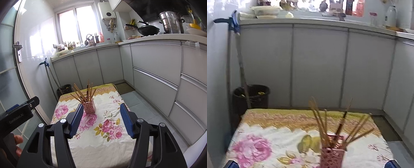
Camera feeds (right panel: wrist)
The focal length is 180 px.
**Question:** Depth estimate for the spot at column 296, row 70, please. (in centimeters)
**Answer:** The camera is 135.2 cm from the spot at column 296, row 70.

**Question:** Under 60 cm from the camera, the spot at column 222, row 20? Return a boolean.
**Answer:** false

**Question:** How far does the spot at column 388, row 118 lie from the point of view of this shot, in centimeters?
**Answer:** I'd estimate 144.2 cm.

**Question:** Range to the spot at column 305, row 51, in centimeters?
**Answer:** Roughly 130.7 cm from the viewpoint.

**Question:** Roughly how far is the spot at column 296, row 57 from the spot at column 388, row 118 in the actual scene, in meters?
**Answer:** Roughly 0.946 m.

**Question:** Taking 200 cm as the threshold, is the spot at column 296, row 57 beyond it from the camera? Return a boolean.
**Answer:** false

